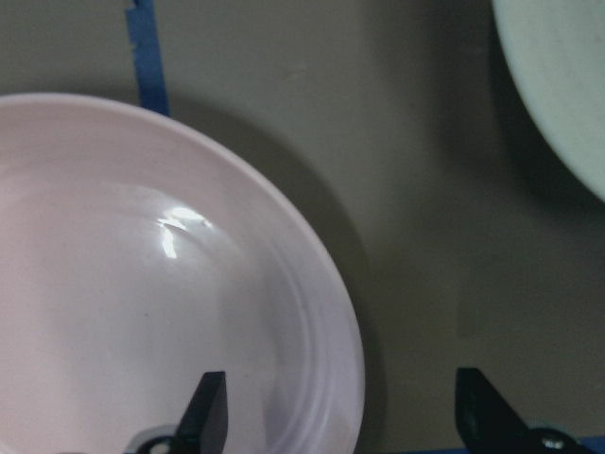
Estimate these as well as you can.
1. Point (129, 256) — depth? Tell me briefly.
Maybe 17 cm.
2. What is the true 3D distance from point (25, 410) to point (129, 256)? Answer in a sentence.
My estimate is 9 cm.
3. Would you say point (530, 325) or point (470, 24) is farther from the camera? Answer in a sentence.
Point (530, 325) is more distant.
